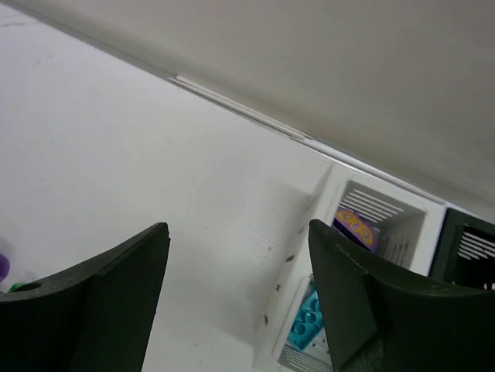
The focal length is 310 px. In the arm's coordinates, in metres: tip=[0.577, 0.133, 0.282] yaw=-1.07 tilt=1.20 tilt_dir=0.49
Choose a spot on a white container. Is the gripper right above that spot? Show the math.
White container: pixel (407, 220)
Spot straight below the gripper: (243, 267)
Gap right in the picture ≈ 0.160 m
Gap up in the picture ≈ 0.034 m
Picture right, in the arm's axes = (cos(yaw), sin(yaw)) = (cos(-1.07), sin(-1.07)) = (0.480, -0.877)
Picture up, in the arm's axes = (-sin(yaw), cos(yaw)) = (0.877, 0.480)
Move = gap right × picture right + gap up × picture up = 0.160 × (0.480, -0.877) + 0.034 × (0.877, 0.480) = (0.107, -0.124) m
New position = tip + move = (0.577, 0.133) + (0.107, -0.124) = (0.684, 0.009) m
Length of the move = √(0.107² + (-0.124)²) = 0.164 m
Lined up (within 0.02 m)? 0.164 ≥ 0.02, so no
